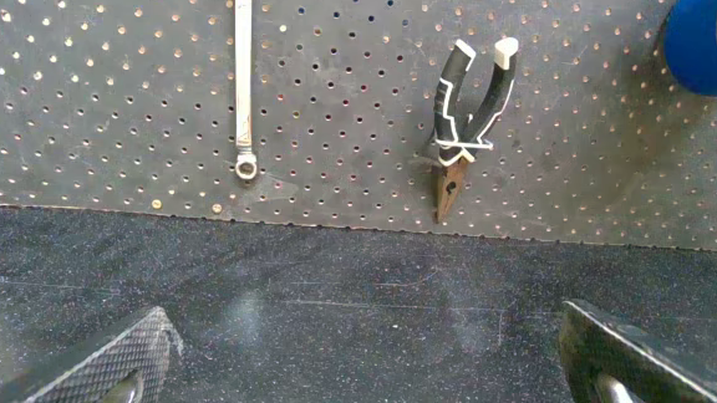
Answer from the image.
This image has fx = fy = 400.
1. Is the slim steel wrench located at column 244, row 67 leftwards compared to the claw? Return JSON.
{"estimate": true}
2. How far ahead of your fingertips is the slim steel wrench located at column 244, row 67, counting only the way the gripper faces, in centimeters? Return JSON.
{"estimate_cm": 23.5}
